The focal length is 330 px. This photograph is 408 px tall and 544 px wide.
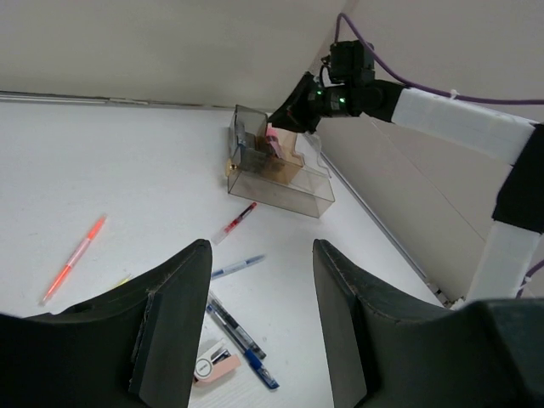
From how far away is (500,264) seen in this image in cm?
44.5

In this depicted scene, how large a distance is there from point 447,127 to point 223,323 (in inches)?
16.63

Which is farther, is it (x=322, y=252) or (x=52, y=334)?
(x=322, y=252)

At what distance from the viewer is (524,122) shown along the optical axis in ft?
1.325

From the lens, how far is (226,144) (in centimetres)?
77.4

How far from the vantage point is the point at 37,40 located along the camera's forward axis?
1.787ft

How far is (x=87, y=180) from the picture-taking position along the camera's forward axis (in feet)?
1.730

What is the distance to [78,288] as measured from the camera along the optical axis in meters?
0.418

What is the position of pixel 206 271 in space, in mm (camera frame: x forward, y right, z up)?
(138, -28, -26)

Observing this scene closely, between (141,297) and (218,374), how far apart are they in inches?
14.94

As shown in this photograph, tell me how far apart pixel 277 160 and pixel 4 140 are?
47.5cm

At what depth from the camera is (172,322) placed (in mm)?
92

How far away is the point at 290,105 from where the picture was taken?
0.634 meters

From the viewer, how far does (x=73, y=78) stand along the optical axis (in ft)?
2.042

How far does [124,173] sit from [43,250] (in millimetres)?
189

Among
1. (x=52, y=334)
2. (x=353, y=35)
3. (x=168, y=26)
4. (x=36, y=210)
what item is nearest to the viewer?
(x=52, y=334)

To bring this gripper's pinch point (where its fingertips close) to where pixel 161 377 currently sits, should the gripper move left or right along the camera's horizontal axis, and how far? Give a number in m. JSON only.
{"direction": "left", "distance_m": 0.023}

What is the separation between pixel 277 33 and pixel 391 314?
875 millimetres

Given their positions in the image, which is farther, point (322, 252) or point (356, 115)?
point (356, 115)

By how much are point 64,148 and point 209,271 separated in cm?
52.9

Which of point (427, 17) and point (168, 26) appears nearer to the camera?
point (168, 26)

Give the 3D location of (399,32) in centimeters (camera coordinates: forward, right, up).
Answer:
(79.2, 30.2, 42.4)

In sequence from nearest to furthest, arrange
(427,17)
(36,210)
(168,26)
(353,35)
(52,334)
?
(52,334) < (36,210) < (168,26) < (427,17) < (353,35)

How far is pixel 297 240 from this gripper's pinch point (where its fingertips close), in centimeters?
52.8

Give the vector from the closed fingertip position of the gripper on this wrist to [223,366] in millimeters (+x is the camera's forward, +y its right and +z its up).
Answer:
(269, -59, -184)

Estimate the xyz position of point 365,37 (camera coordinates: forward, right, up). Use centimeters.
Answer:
(85.7, 23.6, 44.4)

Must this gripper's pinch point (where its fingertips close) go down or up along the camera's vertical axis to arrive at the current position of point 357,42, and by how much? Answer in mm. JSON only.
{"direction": "up", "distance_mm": 286}
